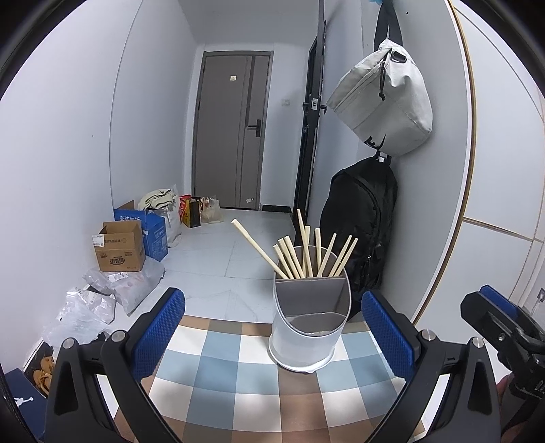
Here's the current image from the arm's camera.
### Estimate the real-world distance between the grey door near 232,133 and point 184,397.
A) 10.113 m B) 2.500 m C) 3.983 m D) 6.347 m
B

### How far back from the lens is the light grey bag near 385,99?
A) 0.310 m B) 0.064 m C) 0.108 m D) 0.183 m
A

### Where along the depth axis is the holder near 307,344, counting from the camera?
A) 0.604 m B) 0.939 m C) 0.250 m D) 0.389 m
C

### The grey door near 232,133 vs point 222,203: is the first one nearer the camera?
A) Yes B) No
A

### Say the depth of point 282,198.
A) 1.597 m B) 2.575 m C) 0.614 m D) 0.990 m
B

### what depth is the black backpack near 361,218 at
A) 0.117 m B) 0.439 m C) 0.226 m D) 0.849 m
B

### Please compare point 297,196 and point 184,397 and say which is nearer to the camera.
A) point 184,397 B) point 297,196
A

